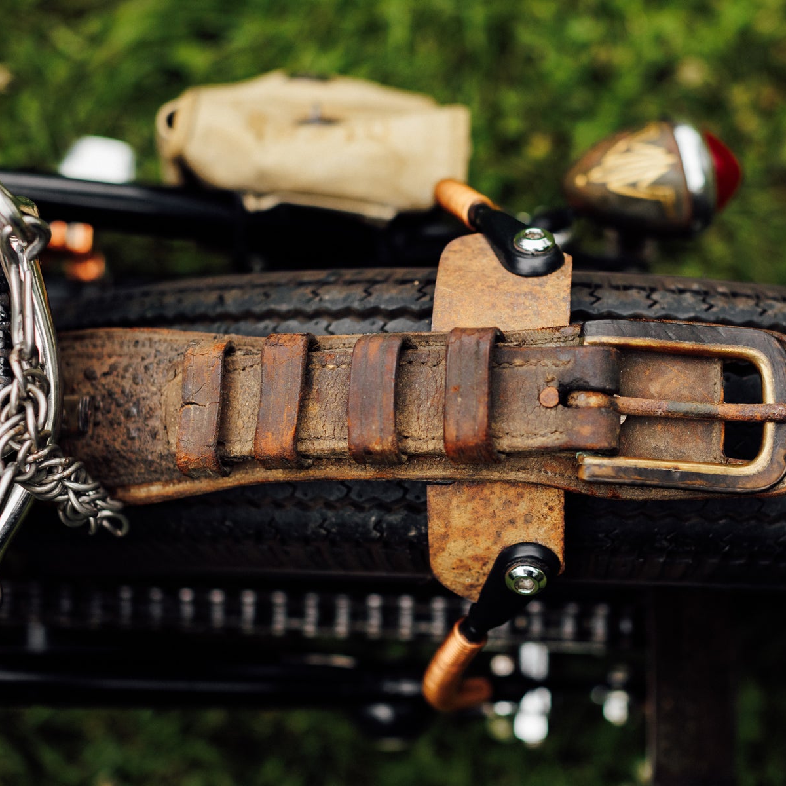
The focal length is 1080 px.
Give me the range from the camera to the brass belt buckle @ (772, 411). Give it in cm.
34.8cm

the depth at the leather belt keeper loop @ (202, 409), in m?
0.363m

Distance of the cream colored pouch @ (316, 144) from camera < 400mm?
no

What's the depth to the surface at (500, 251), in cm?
38.0cm

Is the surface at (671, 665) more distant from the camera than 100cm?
no

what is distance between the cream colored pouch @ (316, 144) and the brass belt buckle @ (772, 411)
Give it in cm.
24.3cm

